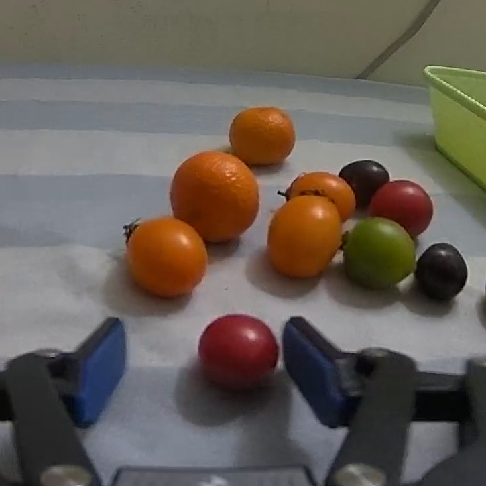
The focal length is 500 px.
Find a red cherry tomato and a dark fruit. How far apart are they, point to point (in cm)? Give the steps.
Red cherry tomato: at (239, 346), depth ≈ 14.6 cm
Dark fruit: at (440, 268), depth ≈ 19.5 cm
Difference in the image plane ≈ 8.9 cm
Depth difference = 19.5 − 14.6 = 4.9 cm
Total distance = √(difference in the image plane² + depth difference²) = √(8.9² + 4.9²) = 10.2 cm
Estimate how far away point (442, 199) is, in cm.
27.6
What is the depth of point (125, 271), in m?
0.199
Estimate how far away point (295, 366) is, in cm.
13.0
